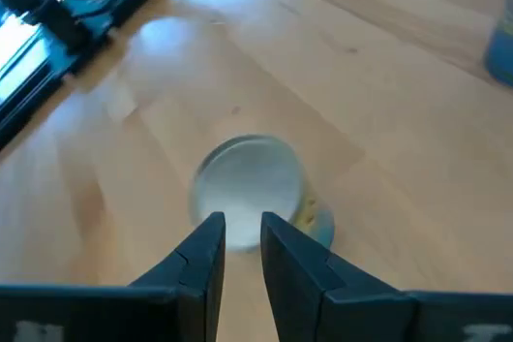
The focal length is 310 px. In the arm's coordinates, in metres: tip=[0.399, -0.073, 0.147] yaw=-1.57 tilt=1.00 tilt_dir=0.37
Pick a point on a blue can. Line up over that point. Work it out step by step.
Blue can: at (503, 51)
Where the gripper would land: (331, 294)
Gap right in the picture ≈ 0.142 m
Gap up in the picture ≈ 0.132 m
Picture right, in the arm's axes = (cos(yaw), sin(yaw)) = (cos(-1.57), sin(-1.57)) = (0.001, -1.000)
Picture up, in the arm's axes = (-sin(yaw), cos(yaw)) = (1.000, 0.001)
Move = gap right * picture right + gap up * picture up = 0.142 * (0.001, -1.000) + 0.132 * (1.000, 0.001) = (0.132, -0.142) m
New position = tip + move = (0.399, -0.073) + (0.132, -0.142) = (0.531, -0.215) m
Distance to move = sqrt(0.132^2 + (-0.142)^2) = 0.194 m
Lined up before the move (within 0.02 m)? 0.194 >= 0.02, so no
